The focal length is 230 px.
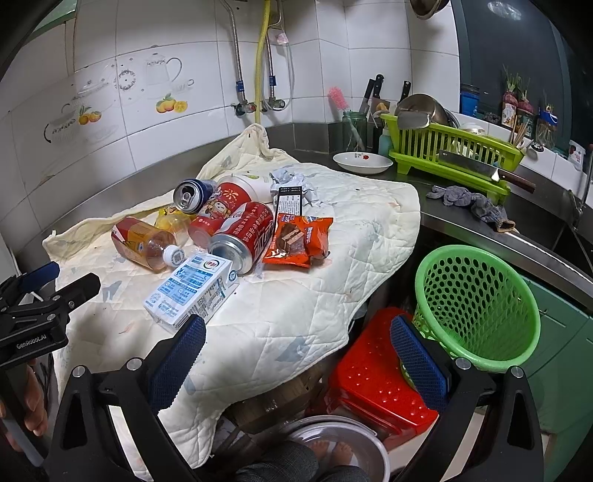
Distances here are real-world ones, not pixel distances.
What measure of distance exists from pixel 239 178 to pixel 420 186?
46.5 centimetres

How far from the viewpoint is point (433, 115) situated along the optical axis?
17.90 inches

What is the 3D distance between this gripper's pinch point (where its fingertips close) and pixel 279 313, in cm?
13.4

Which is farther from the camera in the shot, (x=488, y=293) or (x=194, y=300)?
(x=488, y=293)

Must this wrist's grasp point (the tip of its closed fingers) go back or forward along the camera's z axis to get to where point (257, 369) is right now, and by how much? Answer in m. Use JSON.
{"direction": "forward", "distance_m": 0.108}

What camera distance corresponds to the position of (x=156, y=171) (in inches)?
20.42

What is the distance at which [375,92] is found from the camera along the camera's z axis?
0.746 metres

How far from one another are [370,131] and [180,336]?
3.011ft

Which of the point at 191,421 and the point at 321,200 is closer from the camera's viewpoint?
the point at 191,421

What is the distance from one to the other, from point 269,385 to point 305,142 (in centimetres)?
85.8

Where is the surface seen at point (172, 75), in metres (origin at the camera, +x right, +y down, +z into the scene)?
(-0.347, -0.501, 0.427)

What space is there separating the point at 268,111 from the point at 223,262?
28.80 inches

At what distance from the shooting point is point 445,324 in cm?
46.7

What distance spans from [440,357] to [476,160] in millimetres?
605

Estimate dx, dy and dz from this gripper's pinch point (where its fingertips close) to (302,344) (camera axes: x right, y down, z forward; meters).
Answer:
(0.007, 0.081, 0.146)

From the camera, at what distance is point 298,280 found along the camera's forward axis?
0.291 m

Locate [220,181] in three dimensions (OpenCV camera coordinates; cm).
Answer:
(-13.5, -12.7, 38.2)

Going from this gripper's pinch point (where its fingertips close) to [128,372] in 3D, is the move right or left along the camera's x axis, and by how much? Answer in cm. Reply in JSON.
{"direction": "left", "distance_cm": 6.0}

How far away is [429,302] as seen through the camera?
1.427 ft

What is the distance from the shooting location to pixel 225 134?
25.82 inches

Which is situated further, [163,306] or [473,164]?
[473,164]

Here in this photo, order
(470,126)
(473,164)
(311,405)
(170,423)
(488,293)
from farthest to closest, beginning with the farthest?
(311,405)
(470,126)
(473,164)
(488,293)
(170,423)

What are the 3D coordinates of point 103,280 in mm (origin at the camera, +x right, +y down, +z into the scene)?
(-352, 51, 305)

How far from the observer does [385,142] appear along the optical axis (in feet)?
2.205

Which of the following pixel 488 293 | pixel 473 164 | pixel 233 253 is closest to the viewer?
pixel 233 253

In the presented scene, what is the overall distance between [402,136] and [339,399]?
28.38 inches

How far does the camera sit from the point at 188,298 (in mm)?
219
